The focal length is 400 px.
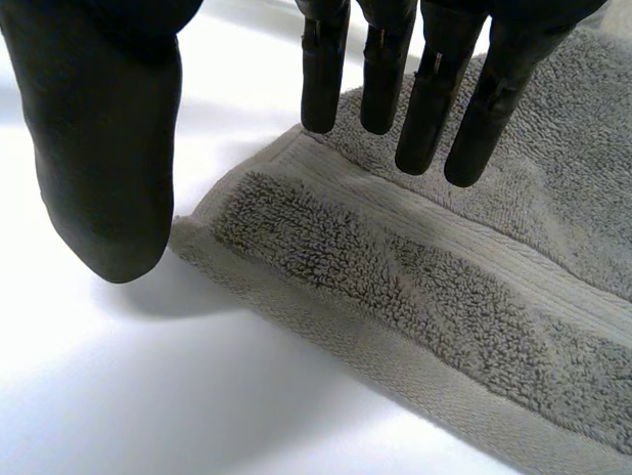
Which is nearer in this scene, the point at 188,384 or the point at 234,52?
the point at 188,384

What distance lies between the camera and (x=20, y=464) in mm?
101

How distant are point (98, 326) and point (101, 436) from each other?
0.105 ft

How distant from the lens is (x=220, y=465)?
108mm

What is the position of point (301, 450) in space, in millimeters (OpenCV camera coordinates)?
(-4, 60, 113)

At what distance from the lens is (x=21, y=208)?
0.142m

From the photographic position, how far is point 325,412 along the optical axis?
0.121m

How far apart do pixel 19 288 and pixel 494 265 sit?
174mm

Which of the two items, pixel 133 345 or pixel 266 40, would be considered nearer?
pixel 133 345

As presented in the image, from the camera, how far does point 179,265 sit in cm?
13.9

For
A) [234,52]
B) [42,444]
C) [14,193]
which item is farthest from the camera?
[234,52]

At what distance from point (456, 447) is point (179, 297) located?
0.098m

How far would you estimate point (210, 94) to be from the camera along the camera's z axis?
20.5cm

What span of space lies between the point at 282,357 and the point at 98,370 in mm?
54

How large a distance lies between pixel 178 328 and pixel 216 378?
0.79 inches

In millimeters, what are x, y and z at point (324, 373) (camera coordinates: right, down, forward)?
(3, 43, 127)

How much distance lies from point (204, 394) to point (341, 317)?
1.95 inches

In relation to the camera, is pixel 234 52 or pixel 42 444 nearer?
pixel 42 444

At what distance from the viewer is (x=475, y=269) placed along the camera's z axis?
16.4 centimetres

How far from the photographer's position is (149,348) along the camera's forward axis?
0.400 ft

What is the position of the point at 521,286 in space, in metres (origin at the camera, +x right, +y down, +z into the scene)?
(0.085, 0.020, 0.166)

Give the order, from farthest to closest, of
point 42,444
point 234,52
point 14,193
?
point 234,52, point 14,193, point 42,444

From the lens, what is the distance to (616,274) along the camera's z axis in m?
0.187
